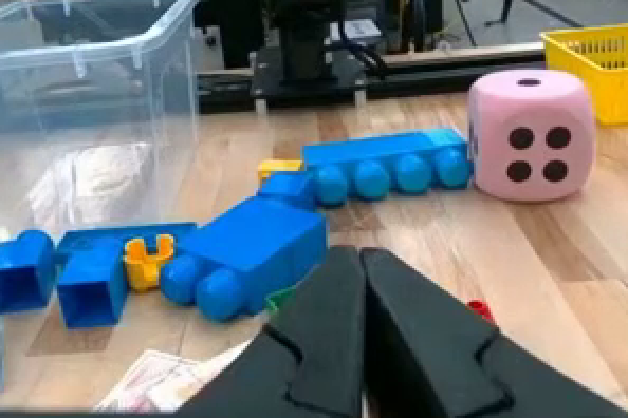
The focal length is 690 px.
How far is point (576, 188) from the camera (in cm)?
49.2
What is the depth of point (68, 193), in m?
0.48
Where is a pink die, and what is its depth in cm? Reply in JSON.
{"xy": [533, 125], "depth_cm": 47.6}
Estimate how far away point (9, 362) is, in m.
0.38
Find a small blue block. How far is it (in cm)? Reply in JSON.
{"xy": [288, 186], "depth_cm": 49.2}
